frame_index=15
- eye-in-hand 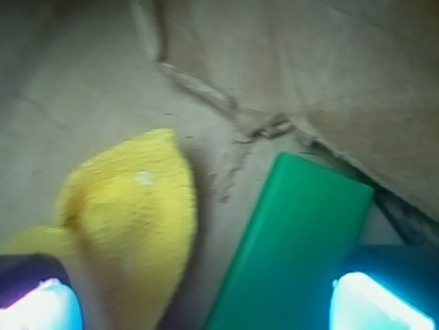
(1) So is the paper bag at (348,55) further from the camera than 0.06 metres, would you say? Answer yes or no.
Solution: Yes.
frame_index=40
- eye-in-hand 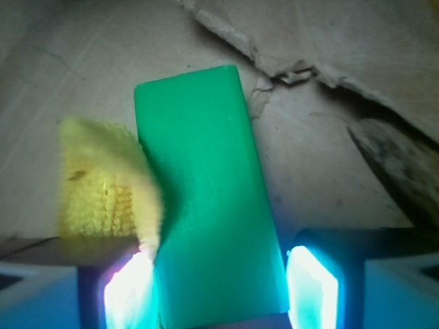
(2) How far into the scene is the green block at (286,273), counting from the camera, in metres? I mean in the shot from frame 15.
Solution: The distance between the lens and the green block at (286,273) is 0.098 metres.
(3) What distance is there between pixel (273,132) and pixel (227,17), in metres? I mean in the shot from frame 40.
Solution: The actual distance between pixel (273,132) and pixel (227,17) is close to 0.042 metres.
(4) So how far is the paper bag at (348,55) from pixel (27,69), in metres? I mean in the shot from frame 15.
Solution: The distance of the paper bag at (348,55) from pixel (27,69) is about 0.115 metres.
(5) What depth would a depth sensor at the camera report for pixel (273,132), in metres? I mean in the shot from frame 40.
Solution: The picture puts pixel (273,132) at a depth of 0.078 metres.
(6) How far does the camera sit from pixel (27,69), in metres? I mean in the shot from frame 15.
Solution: The camera sees pixel (27,69) at a depth of 0.121 metres.
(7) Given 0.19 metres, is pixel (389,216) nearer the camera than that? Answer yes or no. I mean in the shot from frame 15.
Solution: Yes.
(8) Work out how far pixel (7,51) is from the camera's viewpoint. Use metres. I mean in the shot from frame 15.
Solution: The z-distance from the camera to pixel (7,51) is 0.117 metres.
